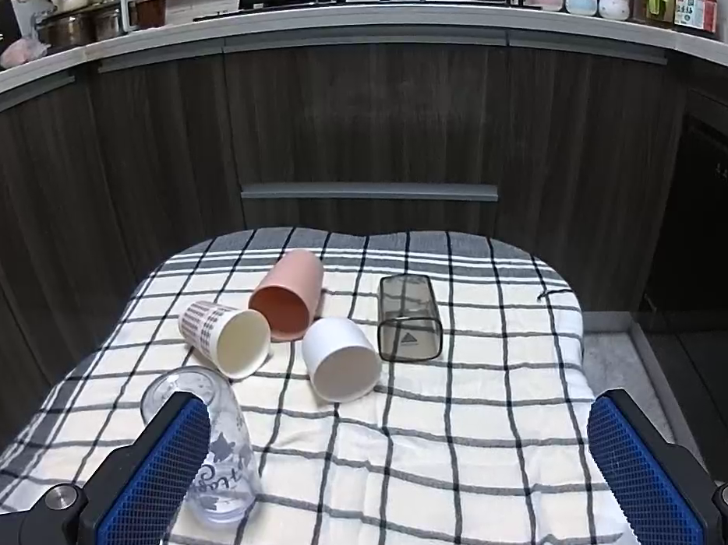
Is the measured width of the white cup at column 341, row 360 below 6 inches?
yes
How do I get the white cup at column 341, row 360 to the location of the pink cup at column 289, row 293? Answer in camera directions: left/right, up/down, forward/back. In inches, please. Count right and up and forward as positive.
[-2.7, +2.1, +3.6]
